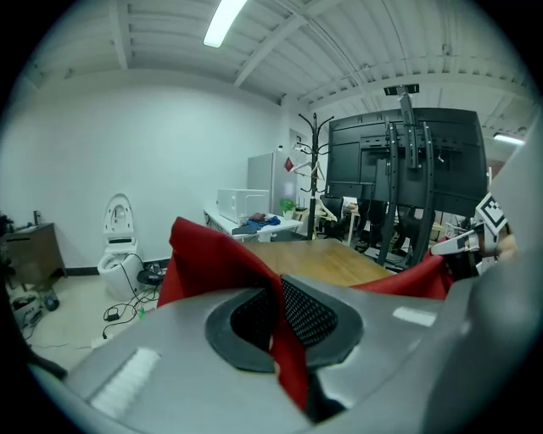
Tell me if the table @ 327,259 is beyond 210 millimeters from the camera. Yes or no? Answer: yes
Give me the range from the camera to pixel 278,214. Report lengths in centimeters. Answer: That's 155.3 centimeters.
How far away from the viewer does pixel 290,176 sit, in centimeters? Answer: That's 162.4 centimeters.
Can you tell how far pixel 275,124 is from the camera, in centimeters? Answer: 194.9 centimeters, roughly.
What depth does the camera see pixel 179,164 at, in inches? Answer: 48.5 inches, roughly.
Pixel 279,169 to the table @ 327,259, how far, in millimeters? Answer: Somewhere around 1218 millimeters.
